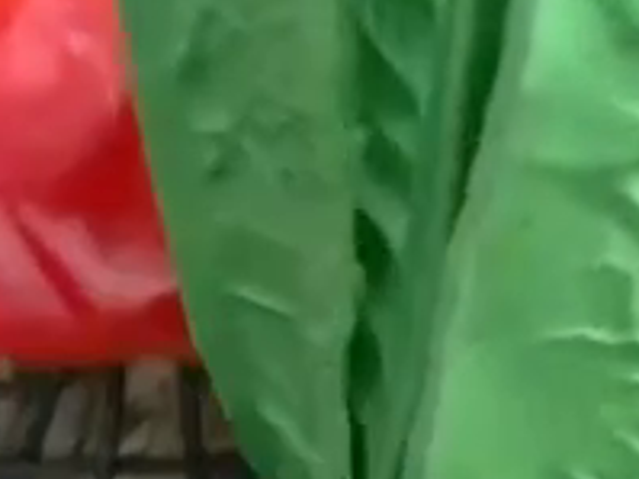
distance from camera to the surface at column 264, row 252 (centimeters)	7.2
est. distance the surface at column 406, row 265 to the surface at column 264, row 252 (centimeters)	1.1
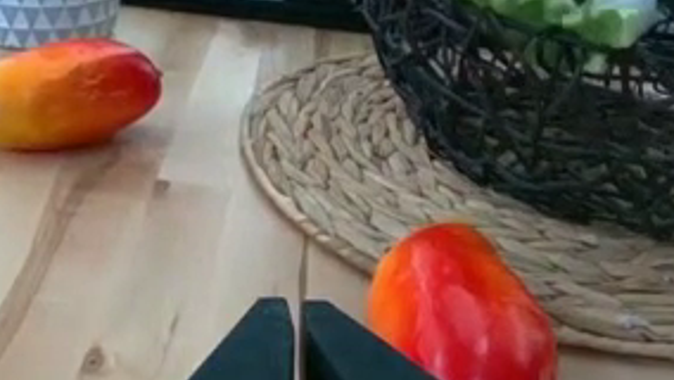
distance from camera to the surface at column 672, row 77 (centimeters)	36.7
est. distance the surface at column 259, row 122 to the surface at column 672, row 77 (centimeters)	24.7
